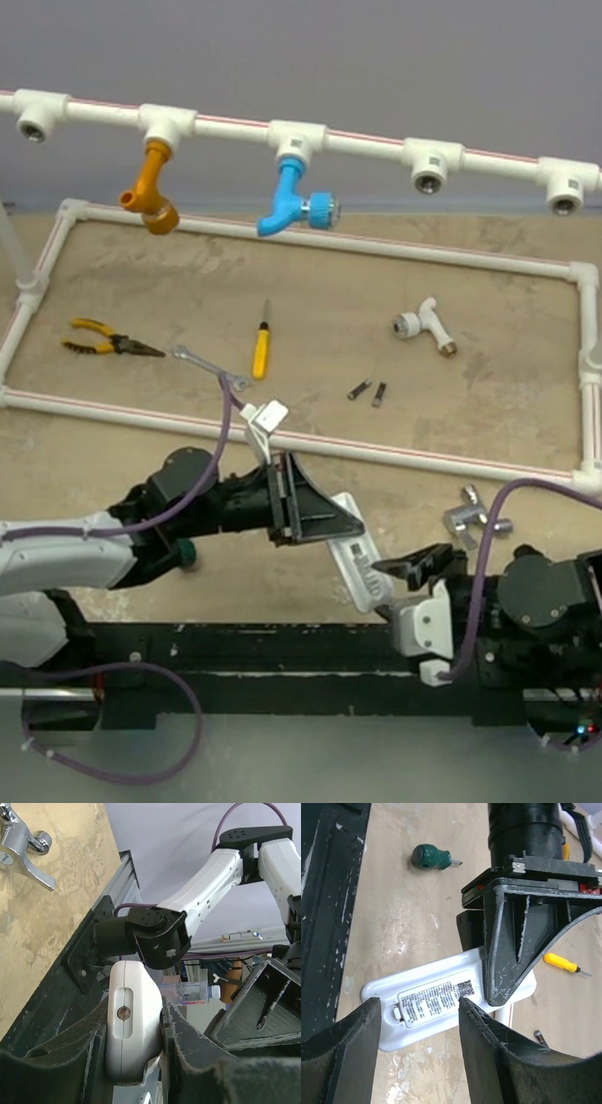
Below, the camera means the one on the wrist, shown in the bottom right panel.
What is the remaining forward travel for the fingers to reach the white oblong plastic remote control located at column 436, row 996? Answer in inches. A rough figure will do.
1 in
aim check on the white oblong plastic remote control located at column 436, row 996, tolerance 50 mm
yes
